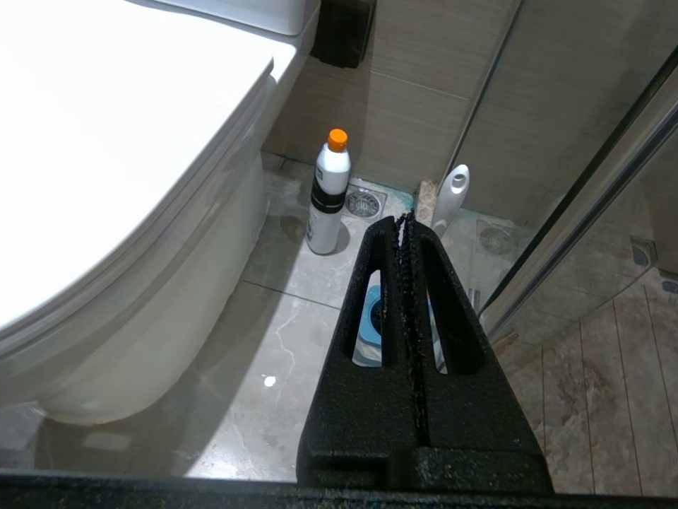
the spot at pixel [145, 337] to the white bottle at pixel [328, 198] dist: 0.376 meters
the white bottle at pixel [328, 198] camera distance: 0.811 meters
the spot at pixel [261, 80]/the spot at pixel [145, 337] farther from lens: the spot at pixel [145, 337]
depth of the spot at pixel [566, 417]: 0.794 meters
depth difference (the spot at pixel [568, 474] farther than the spot at pixel [232, 145]): 0.237 meters
farther from lens, the spot at pixel [503, 140] or the spot at pixel [56, 69]: the spot at pixel [503, 140]
Euclidean distance the spot at pixel [232, 145] to the spot at pixel [566, 417]: 0.730 meters
